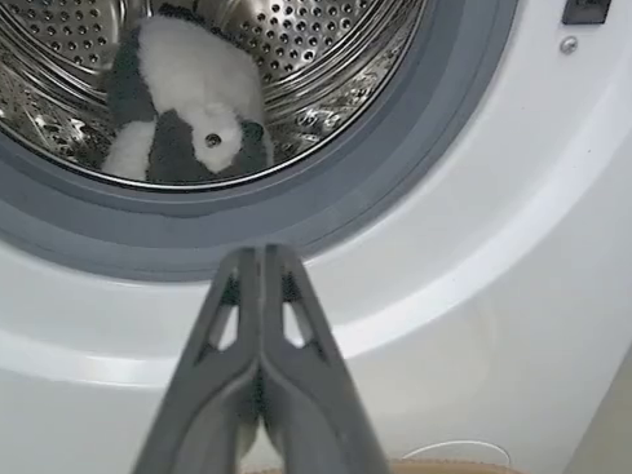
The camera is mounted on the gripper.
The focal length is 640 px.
est. distance the spot at (438,186) to the plush laundry located at (184,109) - 10.0 inches
the spot at (578,348) depth (from camera) - 17.7 inches
distance from camera to the plush laundry located at (184,109) - 20.9 inches
